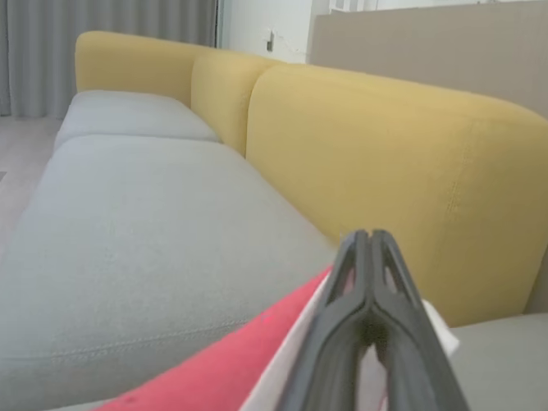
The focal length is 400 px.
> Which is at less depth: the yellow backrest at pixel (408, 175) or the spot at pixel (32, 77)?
The yellow backrest at pixel (408, 175)
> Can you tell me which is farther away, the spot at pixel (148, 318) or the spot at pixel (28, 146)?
The spot at pixel (28, 146)
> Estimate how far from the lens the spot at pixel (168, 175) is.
1.1 m
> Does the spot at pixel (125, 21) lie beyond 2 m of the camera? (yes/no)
Yes
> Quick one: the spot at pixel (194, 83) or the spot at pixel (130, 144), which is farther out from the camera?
The spot at pixel (194, 83)
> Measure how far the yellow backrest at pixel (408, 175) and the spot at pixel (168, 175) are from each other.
0.6 m
